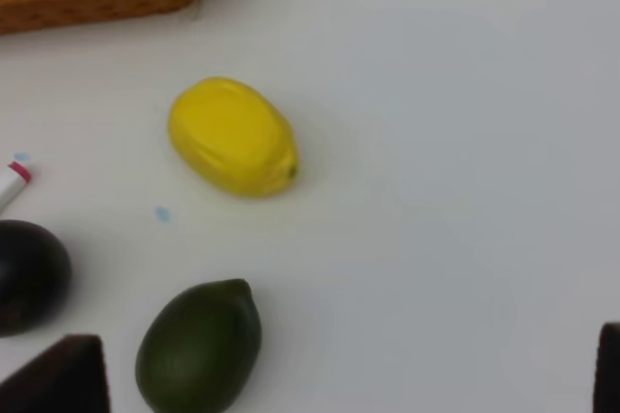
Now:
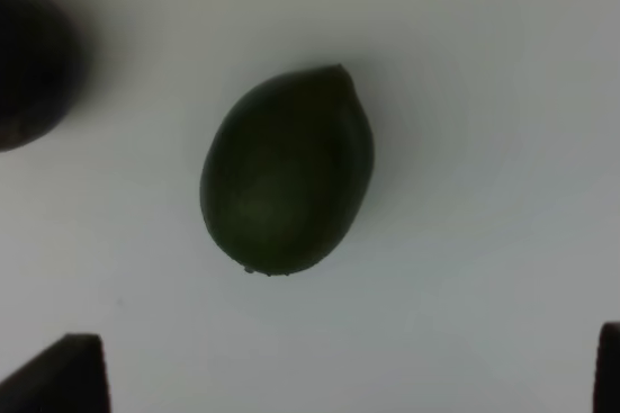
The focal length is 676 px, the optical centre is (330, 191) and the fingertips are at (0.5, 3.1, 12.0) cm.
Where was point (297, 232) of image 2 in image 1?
[202, 381]
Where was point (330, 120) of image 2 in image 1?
[231, 299]
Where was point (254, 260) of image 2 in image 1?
[168, 408]
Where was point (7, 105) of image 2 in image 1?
[20, 286]
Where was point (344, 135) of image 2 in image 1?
[240, 309]
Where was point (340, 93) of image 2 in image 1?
[239, 288]
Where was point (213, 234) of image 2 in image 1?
[139, 391]
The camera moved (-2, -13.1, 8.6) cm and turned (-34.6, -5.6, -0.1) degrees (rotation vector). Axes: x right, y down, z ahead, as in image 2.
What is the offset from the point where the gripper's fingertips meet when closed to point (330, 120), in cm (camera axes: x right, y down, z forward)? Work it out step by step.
In image 1: (231, 299)
Lens distortion: small
With the camera's turn undone = (231, 299) rotated by (34.6, 5.6, 0.1) degrees = (294, -131)
Shift in y = -131 − 120 = -251 px
Pixels from centre = -131 − 191 = -322 px
Depth = (focal length × move down − pixels from centre × move ahead) ÷ shift = (676 × (-13.1) − (-322) × 8.6) ÷ (-251) = (-8855.6 − (-2769.2)) ÷ (-251) = -6086.4 ÷ (-251) = 24.2 cm
Right of the camera = (x − centre x) × depth ÷ focal length = (330 − 330) × 24.2 ÷ 676 = 0.0 cm
Down from the camera = (y − centre y) × depth ÷ focal length = (120 − 191) × 24.2 ÷ 676 = -2.5 cm
From the fingertips = (right, down, depth) − fingertips = (0.0, -2.5, 24.2) − (0.5, 3.1, 12.0) = (-0.5, -5.6, 12.2) cm
Would closing now pinch that exact spot? no
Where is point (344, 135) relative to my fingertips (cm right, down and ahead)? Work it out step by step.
In image 1: (240, 309)
Lens distortion: small
With the camera's turn undone = (240, 309) rotated by (34.6, 5.6, 0.1) degrees = (304, -120)
Shift in y = -120 − 135 = -255 px
Pixels from centre = -120 − 191 = -311 px
Depth = (focal length × move down − pixels from centre × move ahead) ÷ shift = (676 × (-13.1) − (-311) × 8.6) ÷ (-255) = (-8855.6 − (-2674.6)) ÷ (-255) = -6181 ÷ (-255) = 24.2 cm
Right of the camera = (x − centre x) × depth ÷ focal length = (344 − 330) × 24.2 ÷ 676 = 0.5 cm
Down from the camera = (y − centre y) × depth ÷ focal length = (135 − 191) × 24.2 ÷ 676 = -2.0 cm
From the fingertips = (right, down, depth) − fingertips = (0.5, -2.0, 24.2) − (0.5, 3.1, 12.0) = (0.0, -5.1, 12.2) cm
Would closing now pinch that exact spot? no
